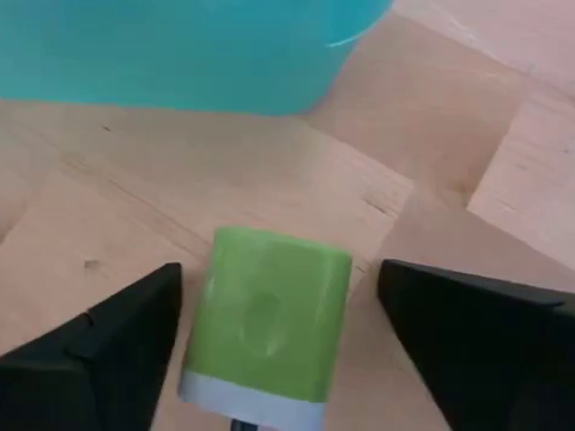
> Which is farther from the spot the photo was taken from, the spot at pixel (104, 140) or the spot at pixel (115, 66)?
spot at pixel (104, 140)
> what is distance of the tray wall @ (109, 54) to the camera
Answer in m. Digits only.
0.086
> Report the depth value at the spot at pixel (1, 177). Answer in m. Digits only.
0.116
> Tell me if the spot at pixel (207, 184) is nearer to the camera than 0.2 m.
Yep.
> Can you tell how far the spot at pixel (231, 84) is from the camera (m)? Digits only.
0.099
